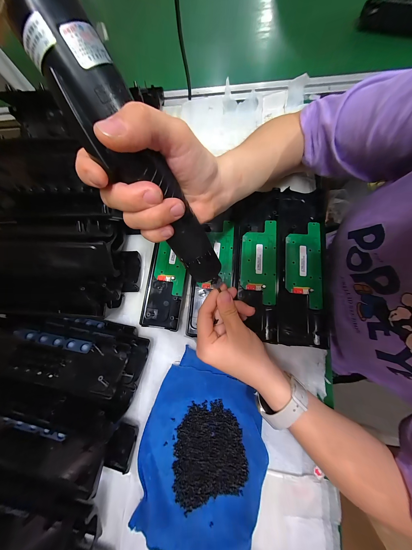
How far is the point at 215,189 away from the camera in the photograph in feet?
0.56

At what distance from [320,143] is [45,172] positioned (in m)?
0.40

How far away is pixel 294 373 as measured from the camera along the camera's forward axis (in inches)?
11.15

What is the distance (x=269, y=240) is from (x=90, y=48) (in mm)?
273

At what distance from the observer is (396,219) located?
0.644 ft

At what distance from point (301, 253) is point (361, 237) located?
0.08 m

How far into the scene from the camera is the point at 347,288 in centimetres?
26.3

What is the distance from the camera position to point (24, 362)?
0.877 ft

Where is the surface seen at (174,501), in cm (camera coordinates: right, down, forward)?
(-4.2, 30.3, 25.9)

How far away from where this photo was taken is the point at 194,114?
37.8 cm

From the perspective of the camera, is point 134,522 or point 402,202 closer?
point 402,202

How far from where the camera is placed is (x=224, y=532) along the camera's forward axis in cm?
24.2

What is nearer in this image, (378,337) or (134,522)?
(378,337)

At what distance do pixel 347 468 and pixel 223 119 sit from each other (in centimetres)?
55.7

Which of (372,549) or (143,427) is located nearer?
(143,427)

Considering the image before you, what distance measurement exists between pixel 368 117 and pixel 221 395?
14.94 inches

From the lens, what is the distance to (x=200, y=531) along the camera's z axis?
24.7 cm

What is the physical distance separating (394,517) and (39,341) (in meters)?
0.48

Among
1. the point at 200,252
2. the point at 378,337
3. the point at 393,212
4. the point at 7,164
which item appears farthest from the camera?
the point at 7,164

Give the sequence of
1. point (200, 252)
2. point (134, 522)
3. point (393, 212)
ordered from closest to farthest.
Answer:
point (200, 252) < point (393, 212) < point (134, 522)

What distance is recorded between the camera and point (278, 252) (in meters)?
0.31

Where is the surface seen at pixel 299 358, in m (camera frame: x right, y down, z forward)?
(0.139, 0.124, 0.286)

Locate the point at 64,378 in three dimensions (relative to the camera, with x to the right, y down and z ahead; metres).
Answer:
(-0.192, 0.140, 0.261)
